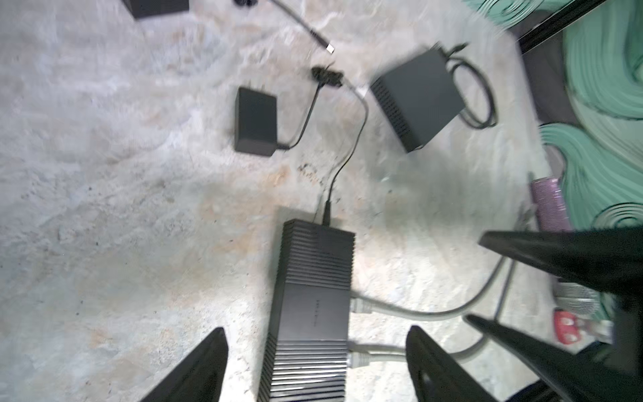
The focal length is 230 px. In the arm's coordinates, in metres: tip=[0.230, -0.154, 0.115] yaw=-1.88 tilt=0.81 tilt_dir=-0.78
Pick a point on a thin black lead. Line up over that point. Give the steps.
Thin black lead: pixel (350, 157)
Where the gripper would land: (257, 300)
Offset right in the image ≈ 0.098 m
Offset up in the image ≈ 0.141 m
Image right, in the arm's axes = (cos(yaw), sin(yaw)) = (cos(-1.88), sin(-1.88)) = (-0.304, -0.953)
Image up, in the arm's axes = (-sin(yaw), cos(yaw)) = (0.953, -0.304)
Move = offset right * image right + offset up * image up = 0.098 * (-0.304, -0.953) + 0.141 * (0.953, -0.304) = (0.105, -0.136) m
Target = tip + move = (0.230, -0.154) + (0.105, -0.136) = (0.335, -0.290) m
Length of the move = sqrt(0.105^2 + (-0.136)^2) = 0.172 m
Already lined up (within 0.02 m)? 0.172 >= 0.02, so no
